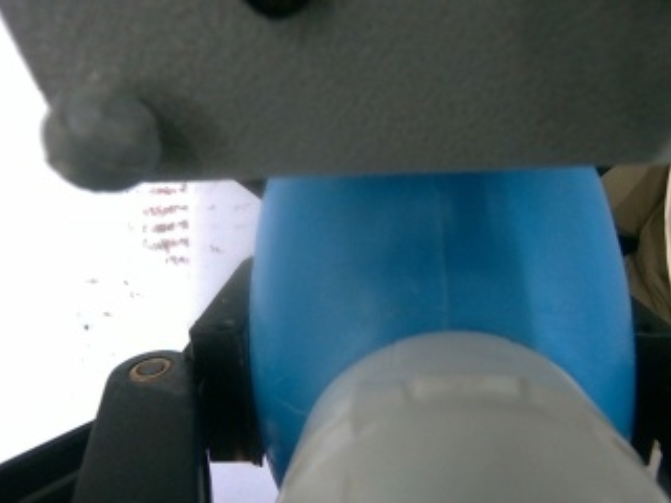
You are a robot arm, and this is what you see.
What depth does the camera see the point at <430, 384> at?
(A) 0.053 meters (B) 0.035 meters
A

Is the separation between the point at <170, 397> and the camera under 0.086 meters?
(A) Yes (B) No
A

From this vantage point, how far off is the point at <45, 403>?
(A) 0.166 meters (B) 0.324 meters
B

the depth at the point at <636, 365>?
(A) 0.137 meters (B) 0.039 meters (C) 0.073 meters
C

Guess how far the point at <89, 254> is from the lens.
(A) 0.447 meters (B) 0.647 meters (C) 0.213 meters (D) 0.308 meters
D

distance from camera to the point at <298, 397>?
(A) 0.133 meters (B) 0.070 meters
B

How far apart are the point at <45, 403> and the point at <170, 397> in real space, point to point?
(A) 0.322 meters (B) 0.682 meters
A

